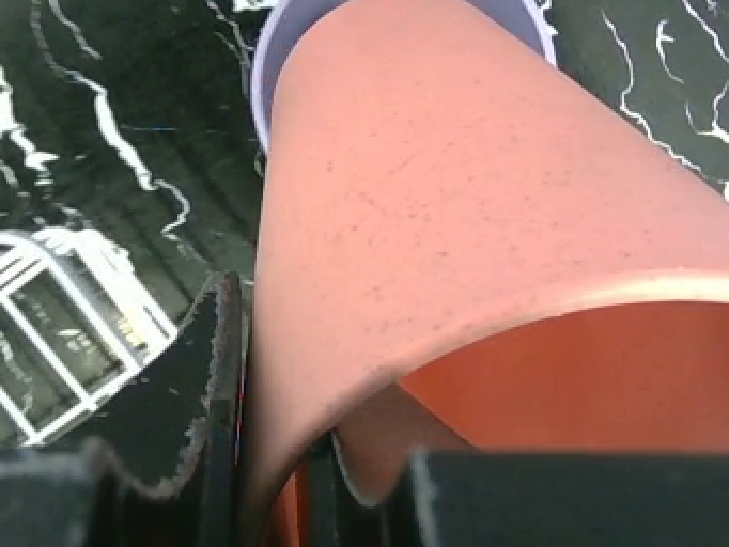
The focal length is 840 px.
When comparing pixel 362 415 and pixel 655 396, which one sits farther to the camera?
pixel 655 396

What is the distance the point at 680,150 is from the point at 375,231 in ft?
1.008

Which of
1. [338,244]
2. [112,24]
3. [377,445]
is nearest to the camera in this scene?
[377,445]

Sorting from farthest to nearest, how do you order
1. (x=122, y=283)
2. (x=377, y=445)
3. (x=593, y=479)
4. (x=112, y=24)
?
(x=122, y=283) > (x=112, y=24) > (x=377, y=445) > (x=593, y=479)

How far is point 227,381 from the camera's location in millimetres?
101

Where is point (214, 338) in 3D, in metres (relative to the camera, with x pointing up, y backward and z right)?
(-0.009, -0.113, -0.020)

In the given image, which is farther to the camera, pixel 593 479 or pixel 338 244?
pixel 338 244

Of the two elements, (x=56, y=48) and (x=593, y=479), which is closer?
(x=593, y=479)

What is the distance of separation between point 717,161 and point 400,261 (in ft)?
1.058

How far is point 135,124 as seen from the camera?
36.4 cm

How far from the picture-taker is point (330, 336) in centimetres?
9.4

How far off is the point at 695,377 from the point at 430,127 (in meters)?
0.059

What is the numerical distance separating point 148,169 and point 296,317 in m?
0.284

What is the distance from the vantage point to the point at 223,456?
0.289 ft

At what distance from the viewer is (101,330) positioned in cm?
38.6

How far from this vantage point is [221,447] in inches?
3.43

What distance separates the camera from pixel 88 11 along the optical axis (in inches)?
13.78

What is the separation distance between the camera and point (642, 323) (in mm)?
152

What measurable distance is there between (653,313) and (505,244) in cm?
6.9

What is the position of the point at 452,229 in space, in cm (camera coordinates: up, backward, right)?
(0.5, -9.8, 1.0)

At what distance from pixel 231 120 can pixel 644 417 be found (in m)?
0.259

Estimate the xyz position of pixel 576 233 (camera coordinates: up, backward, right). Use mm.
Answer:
(4, -92, 22)

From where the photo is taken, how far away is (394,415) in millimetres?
89
